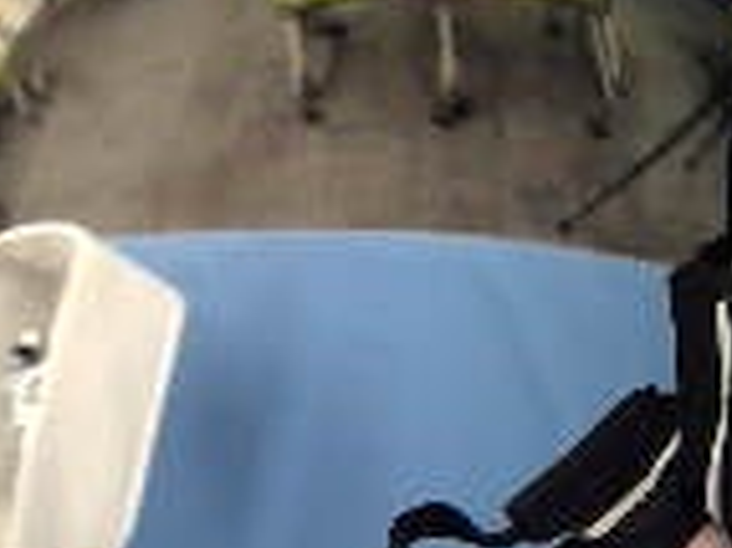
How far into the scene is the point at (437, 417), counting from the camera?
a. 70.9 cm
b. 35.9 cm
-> b.
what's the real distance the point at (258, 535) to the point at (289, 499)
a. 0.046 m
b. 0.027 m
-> a.
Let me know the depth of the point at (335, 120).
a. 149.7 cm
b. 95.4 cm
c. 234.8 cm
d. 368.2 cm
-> a.
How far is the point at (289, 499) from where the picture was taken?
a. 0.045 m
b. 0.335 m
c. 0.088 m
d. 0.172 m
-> b.
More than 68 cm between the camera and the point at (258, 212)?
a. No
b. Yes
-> b.
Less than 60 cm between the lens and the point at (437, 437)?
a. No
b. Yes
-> b.
